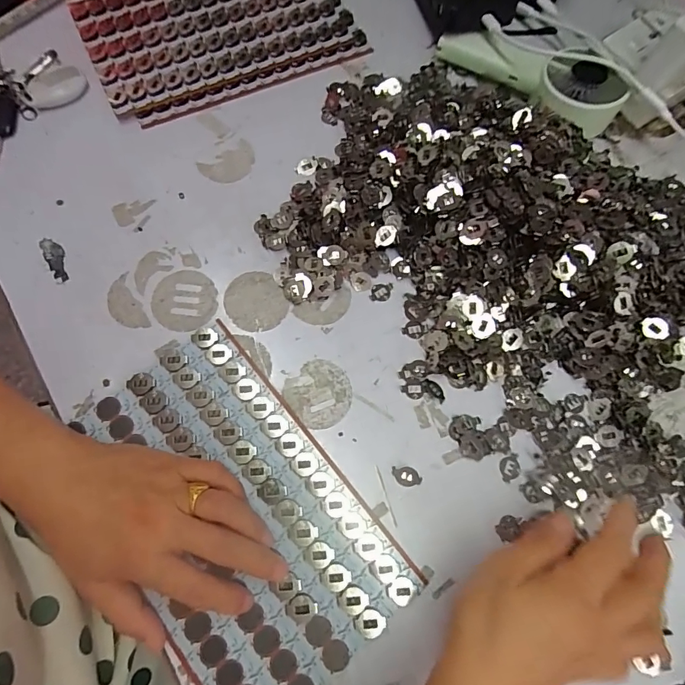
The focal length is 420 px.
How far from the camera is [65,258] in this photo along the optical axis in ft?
1.141

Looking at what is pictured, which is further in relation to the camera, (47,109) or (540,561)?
(47,109)

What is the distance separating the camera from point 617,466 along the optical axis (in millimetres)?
336

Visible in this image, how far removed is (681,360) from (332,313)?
29.5cm

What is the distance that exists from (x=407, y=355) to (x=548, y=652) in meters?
0.203

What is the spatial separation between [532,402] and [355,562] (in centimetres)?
18.4

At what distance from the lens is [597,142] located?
42.6 centimetres

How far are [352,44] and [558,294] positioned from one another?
0.324m

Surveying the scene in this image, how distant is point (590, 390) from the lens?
0.356m

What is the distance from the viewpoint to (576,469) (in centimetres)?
33.2

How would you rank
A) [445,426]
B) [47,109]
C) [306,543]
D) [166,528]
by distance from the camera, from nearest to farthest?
[166,528], [306,543], [445,426], [47,109]

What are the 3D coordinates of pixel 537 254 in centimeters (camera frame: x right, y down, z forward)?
(15.5, -7.1, 34.7)

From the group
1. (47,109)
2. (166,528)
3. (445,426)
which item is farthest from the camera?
(47,109)

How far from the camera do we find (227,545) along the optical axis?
26.3 cm

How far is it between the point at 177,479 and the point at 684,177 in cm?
53.4

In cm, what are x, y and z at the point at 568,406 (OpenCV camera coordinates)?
(18.2, 5.2, 35.1)

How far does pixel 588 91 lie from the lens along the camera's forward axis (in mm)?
404

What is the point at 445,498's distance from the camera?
32.3 cm

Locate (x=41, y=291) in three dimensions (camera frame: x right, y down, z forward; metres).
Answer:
(-0.251, -0.042, 0.338)

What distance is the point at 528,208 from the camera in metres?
0.354

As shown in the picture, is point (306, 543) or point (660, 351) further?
point (660, 351)

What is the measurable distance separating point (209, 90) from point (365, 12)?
0.188 m

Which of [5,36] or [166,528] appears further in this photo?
[5,36]
